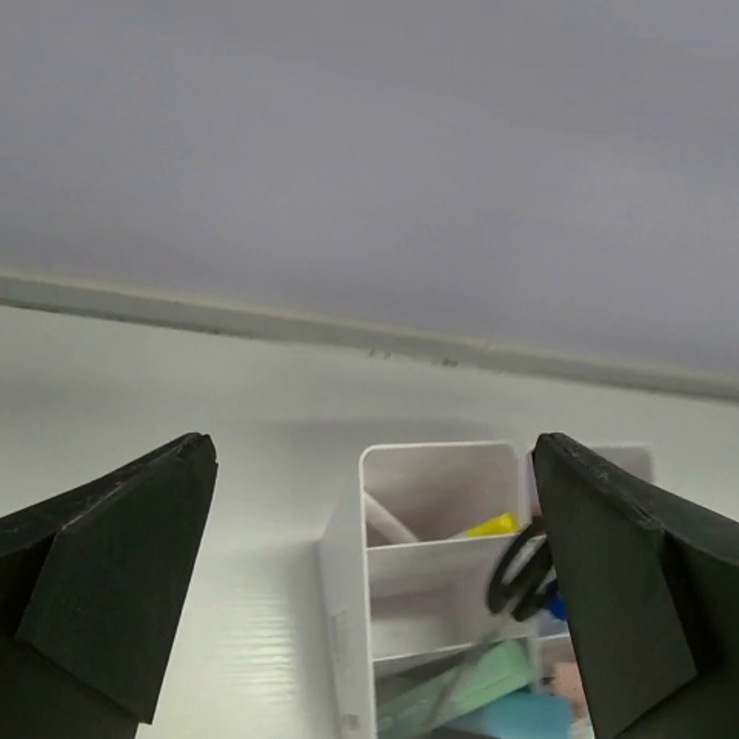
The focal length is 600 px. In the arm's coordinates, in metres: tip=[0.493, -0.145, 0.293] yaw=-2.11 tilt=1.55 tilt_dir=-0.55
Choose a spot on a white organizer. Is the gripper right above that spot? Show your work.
White organizer: at (407, 608)
Going straight down, the gripper lands at: (249, 680)
Offset right in the picture: about 0.099 m
Offset up in the picture: about 0.049 m
Picture right, in the arm's axes = (cos(yaw), sin(yaw)) = (cos(-2.11), sin(-2.11)) = (-0.513, -0.858)
Picture up, in the arm's axes = (-sin(yaw), cos(yaw)) = (0.858, -0.513)
Move = offset right * picture right + offset up * picture up = 0.099 * (-0.513, -0.858) + 0.049 * (0.858, -0.513) = (-0.009, -0.110) m
Target = tip + move = (0.493, -0.145) + (-0.009, -0.110) = (0.484, -0.255) m
Distance to move = sqrt((-0.009)^2 + (-0.110)^2) = 0.110 m
Lined up (within 0.02 m)? 0.110 >= 0.02, so no
